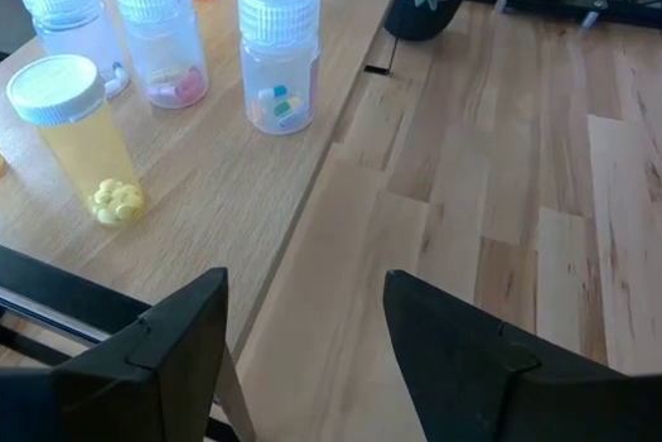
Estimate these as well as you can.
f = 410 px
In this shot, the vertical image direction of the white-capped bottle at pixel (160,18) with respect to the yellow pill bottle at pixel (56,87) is up.
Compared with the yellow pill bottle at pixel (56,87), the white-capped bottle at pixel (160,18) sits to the right in the photo.
